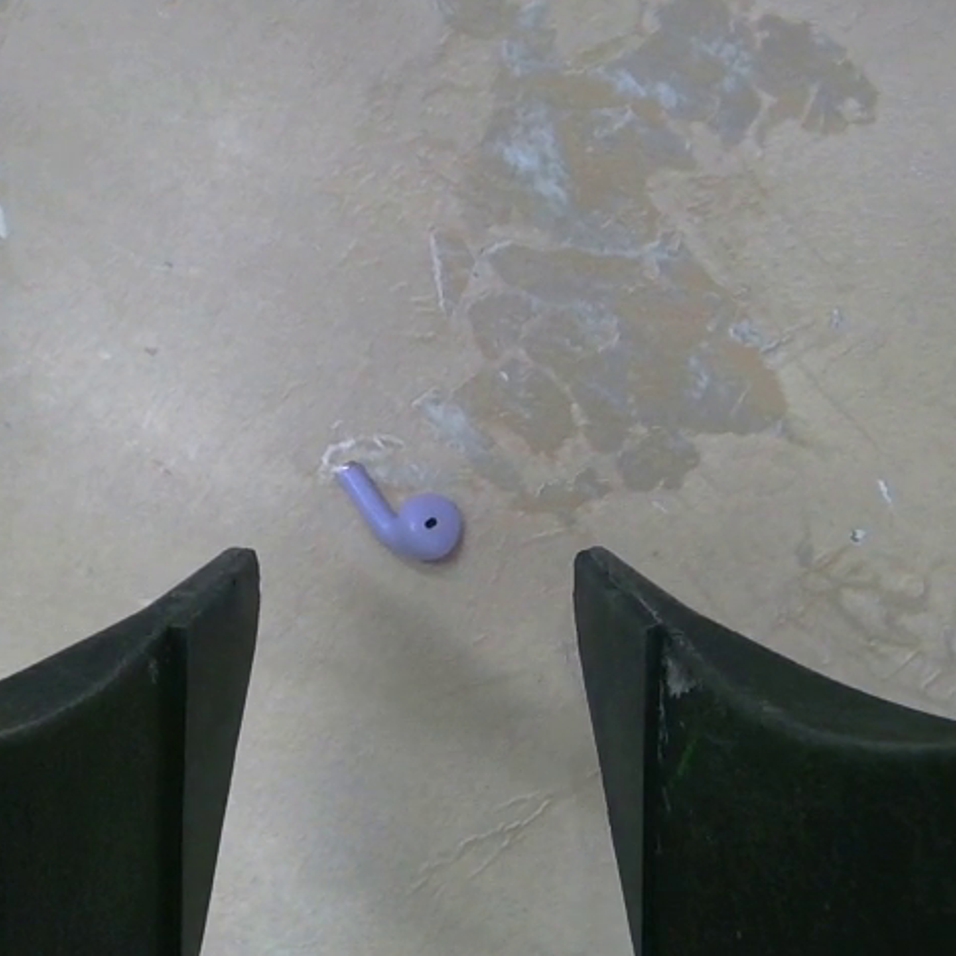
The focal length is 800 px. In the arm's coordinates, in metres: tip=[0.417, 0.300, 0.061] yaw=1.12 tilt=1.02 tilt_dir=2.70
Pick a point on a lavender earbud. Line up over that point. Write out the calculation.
Lavender earbud: pixel (423, 530)
Where the gripper would land: (420, 567)
Error right in the picture ≈ 0.000 m
Error up in the picture ≈ 0.009 m
Picture right, in the arm's axes = (cos(yaw), sin(yaw)) = (cos(1.12), sin(1.12)) = (0.436, 0.900)
Picture up, in the arm's axes = (-sin(yaw), cos(yaw)) = (-0.900, 0.436)
Move = error right * picture right + error up * picture up = 0.000 * (0.436, 0.900) + 0.009 * (-0.900, 0.436) = (-0.008, 0.004) m
Goal = tip + move = (0.417, 0.300) + (-0.008, 0.004) = (0.409, 0.304) m
Distance to move = sqrt((-0.008)^2 + 0.004^2) = 0.009 m
Lined up already (within 0.02 m)? 0.009 < 0.02, so yes
